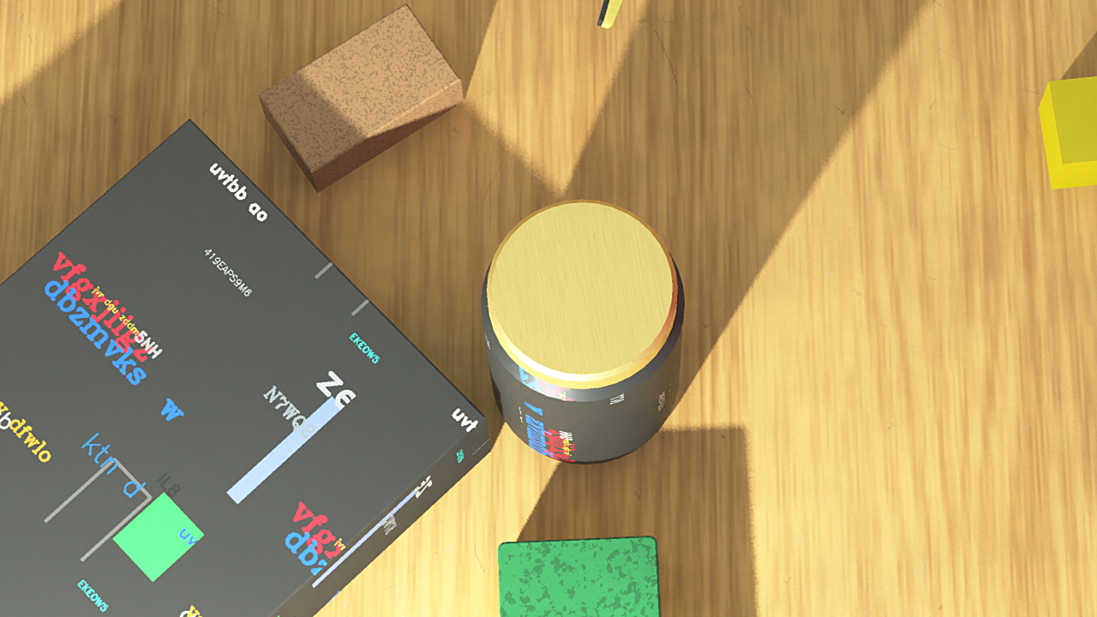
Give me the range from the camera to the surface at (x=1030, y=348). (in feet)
Roughly 4.1 feet from the viewpoint.
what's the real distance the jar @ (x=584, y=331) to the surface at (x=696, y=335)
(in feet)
Roughly 0.5 feet.
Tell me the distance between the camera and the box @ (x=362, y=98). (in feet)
It's roughly 4.1 feet from the lens.
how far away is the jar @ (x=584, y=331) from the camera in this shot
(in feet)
About 3.7 feet from the camera.
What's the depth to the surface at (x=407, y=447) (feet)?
3.9 feet.
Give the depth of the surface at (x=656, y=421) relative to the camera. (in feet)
4.0 feet.
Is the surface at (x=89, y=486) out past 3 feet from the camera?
yes
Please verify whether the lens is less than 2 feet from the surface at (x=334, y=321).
no
